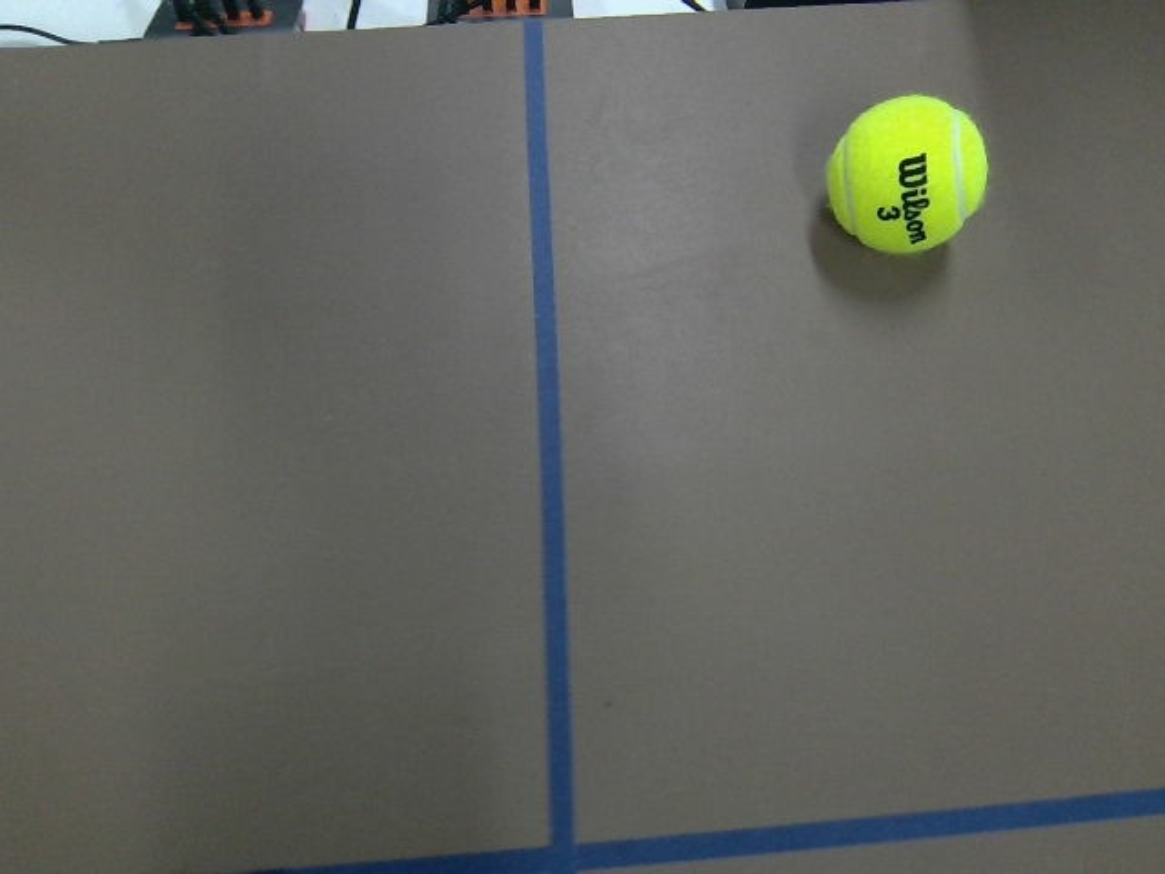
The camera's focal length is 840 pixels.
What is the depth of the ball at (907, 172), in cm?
36.4
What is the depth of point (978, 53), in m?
0.424
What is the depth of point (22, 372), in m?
0.362
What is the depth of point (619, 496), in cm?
35.9
